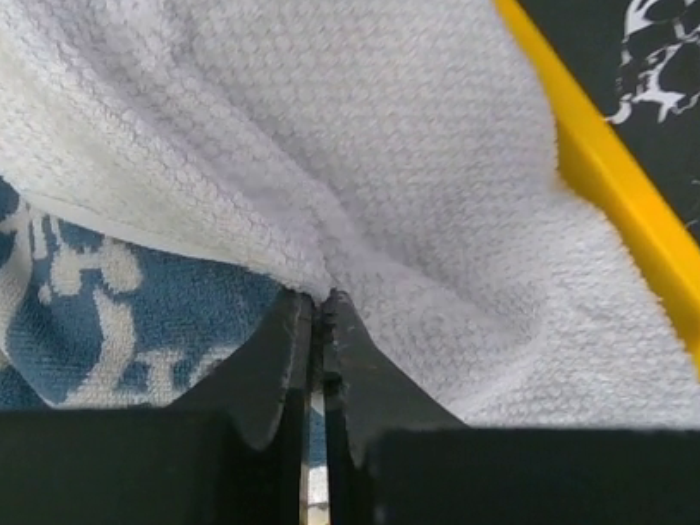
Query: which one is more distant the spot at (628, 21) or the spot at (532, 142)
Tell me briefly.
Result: It would be the spot at (628, 21).
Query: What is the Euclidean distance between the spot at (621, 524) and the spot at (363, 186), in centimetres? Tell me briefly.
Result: 16.6 centimetres or so.
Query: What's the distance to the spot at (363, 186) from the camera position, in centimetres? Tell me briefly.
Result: The camera is 19.5 centimetres from the spot at (363, 186).
